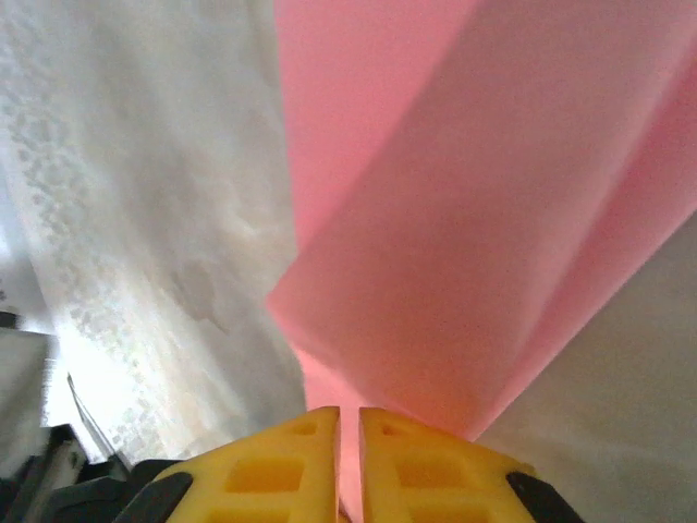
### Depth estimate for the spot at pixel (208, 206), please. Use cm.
Somewhere near 14.0cm.

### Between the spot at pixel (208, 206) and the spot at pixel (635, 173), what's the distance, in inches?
It's about 4.7in.

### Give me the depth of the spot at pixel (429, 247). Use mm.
Its depth is about 80mm.

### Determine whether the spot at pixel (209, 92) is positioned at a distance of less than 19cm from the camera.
yes

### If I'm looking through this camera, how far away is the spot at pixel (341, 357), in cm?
10.9cm from the camera.

